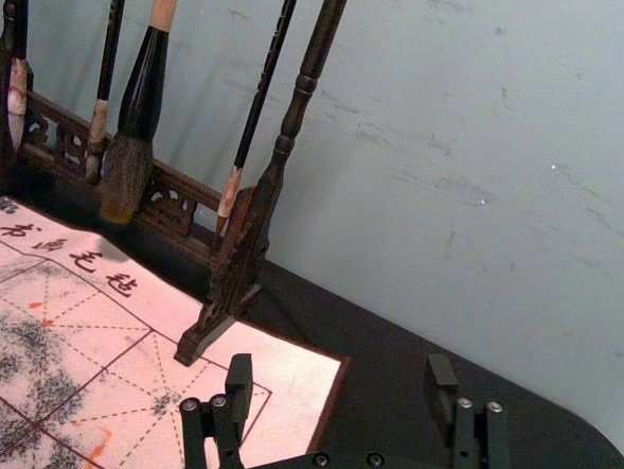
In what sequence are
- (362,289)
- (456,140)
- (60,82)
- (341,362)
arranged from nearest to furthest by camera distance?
(341,362)
(456,140)
(362,289)
(60,82)

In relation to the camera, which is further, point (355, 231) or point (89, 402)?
point (355, 231)

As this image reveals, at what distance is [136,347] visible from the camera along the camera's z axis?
29.1cm

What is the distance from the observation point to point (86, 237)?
0.362 meters

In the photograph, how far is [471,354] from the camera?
0.418 metres

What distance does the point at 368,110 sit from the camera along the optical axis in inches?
14.93

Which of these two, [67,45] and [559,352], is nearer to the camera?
[559,352]

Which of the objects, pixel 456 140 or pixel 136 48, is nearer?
pixel 456 140

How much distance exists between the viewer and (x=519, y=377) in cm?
41.1

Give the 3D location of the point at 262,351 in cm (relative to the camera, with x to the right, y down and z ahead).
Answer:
(-3.9, 9.2, 32.6)

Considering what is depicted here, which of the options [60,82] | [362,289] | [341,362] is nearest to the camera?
[341,362]

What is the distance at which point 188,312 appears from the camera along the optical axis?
33.9 centimetres

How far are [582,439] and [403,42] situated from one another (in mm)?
389

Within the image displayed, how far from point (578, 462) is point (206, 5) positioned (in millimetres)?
524

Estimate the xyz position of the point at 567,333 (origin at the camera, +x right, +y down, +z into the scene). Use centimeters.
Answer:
(24.2, 9.4, 38.7)

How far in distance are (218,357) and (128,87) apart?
0.650ft

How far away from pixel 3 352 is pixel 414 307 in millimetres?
335

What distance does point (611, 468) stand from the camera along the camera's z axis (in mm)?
354

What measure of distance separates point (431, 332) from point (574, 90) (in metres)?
0.252

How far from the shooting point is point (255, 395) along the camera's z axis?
0.290 meters

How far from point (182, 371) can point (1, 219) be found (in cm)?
21.9

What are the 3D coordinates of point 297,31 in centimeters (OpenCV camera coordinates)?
(-1.3, -18.3, 37.5)

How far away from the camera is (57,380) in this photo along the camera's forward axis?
24.9cm
